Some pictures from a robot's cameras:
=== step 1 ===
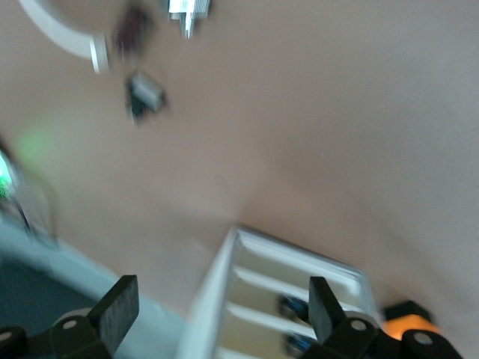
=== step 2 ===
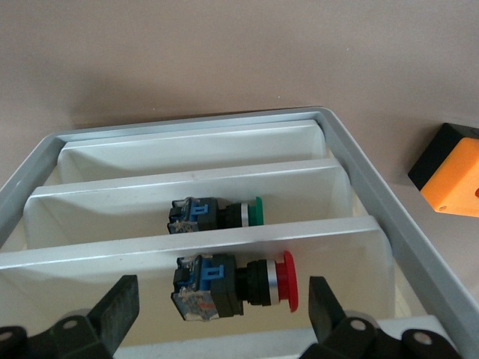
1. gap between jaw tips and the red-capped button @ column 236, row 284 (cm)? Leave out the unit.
1.8
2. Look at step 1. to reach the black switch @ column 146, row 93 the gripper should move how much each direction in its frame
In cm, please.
12.0 to the left, 16.2 up, 24.3 forward
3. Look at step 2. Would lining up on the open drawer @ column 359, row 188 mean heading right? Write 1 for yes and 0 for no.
1
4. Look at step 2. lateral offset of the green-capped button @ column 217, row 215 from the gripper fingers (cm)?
1.0 to the left
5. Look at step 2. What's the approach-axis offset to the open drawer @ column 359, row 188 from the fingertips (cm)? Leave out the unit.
5.7
